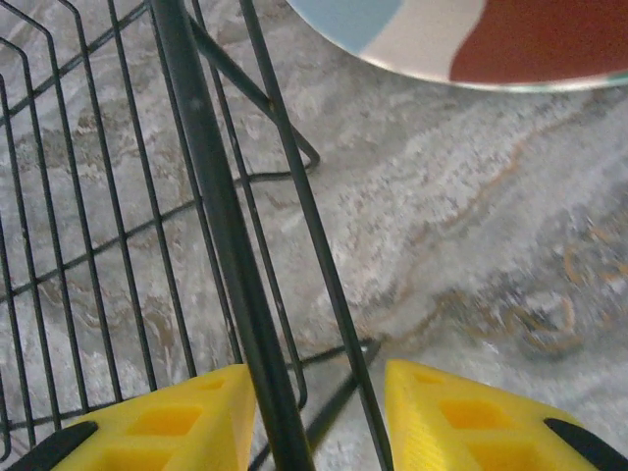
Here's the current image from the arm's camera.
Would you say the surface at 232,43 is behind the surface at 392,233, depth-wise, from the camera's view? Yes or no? yes
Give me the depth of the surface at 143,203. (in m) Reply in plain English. Depth: 0.219m.
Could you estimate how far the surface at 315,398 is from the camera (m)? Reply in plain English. Roughly 0.168m from the viewpoint.
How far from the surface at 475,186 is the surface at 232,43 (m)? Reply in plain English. Approximately 0.141m.
